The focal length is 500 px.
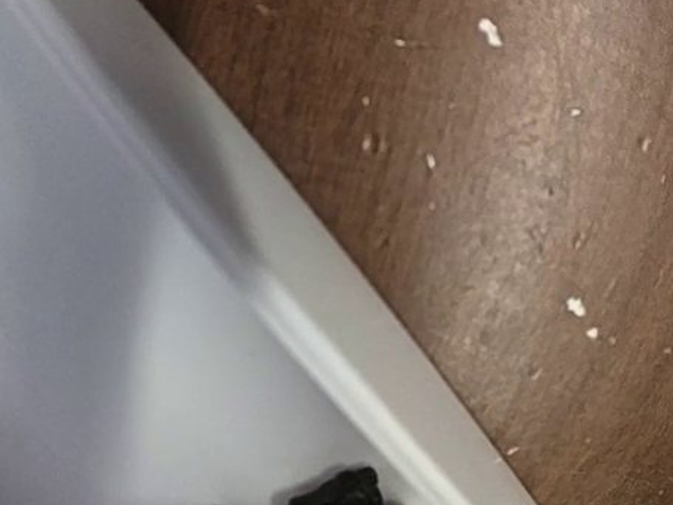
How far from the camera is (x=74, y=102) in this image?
7.0 cm

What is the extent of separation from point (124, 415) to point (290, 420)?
0.031m

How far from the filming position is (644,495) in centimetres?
9.7

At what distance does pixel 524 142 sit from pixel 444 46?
0.020m

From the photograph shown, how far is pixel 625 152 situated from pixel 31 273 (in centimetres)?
10.7

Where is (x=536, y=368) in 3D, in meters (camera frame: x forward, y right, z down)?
(0.087, 0.038, 0.021)

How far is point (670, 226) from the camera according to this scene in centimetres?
8.1

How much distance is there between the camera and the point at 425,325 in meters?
0.084

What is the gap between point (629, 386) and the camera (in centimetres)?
8.9

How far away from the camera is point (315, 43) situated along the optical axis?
0.073 m

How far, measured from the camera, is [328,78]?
0.074 metres

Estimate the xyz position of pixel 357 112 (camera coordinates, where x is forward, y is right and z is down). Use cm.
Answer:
(7.5, 0.3, -2.2)

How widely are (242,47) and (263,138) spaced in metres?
0.015

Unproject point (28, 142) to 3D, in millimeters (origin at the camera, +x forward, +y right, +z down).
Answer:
(71, -51, -19)

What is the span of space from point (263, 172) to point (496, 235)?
0.130 ft

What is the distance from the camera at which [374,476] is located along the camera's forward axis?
87mm

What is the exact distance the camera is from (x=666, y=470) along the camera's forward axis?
0.096 m
